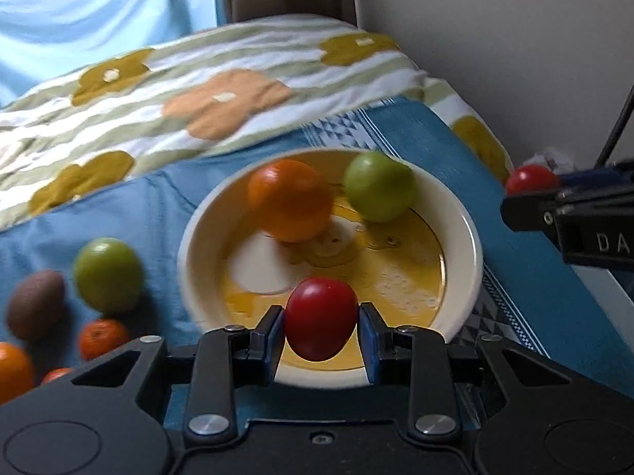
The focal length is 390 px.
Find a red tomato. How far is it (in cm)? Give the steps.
Location: (320, 318)
Opposite edges: (321, 277), (321, 362)
Size in the image = 362 − 277 = 85 px
Real size ≈ 3.2 cm
Distance from the camera = focal length × real size ÷ size in the image = 390 × 3.2 ÷ 85 = 14.7 cm
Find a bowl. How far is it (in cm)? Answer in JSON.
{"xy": [463, 231], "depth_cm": 26.0}
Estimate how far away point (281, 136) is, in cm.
39.6
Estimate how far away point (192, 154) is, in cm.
71.9
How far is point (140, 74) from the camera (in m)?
0.96
